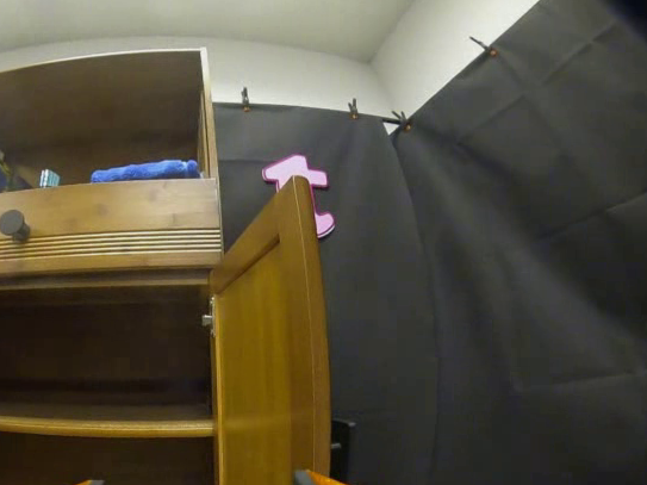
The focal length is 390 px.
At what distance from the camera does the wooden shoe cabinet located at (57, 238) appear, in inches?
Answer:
17 inches.
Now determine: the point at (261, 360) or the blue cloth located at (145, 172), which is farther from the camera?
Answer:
The blue cloth located at (145, 172).
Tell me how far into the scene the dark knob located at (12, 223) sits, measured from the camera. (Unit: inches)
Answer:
15 inches.
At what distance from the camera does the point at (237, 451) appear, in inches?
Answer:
13 inches.
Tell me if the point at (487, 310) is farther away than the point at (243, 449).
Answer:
Yes.
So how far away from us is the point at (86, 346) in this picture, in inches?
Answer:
26 inches.
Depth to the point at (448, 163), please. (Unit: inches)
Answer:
48 inches.
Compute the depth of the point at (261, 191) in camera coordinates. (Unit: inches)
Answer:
43 inches.
